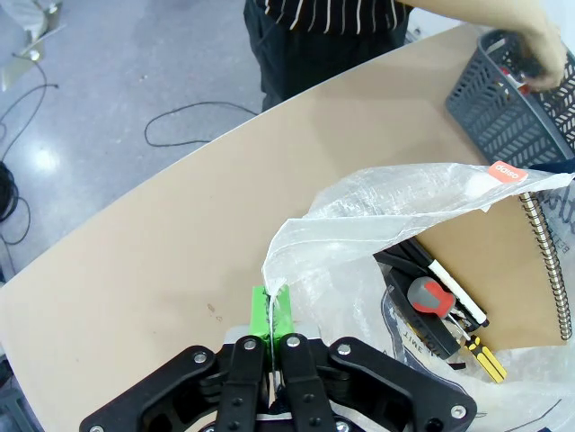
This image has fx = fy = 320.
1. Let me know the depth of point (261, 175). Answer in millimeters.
373 millimeters
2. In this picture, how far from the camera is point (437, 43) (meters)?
0.437 meters
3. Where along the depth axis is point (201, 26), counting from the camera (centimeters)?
148.9 centimeters
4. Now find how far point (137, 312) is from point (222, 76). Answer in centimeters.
138.4 centimeters
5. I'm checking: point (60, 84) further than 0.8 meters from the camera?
yes
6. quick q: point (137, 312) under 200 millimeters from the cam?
no
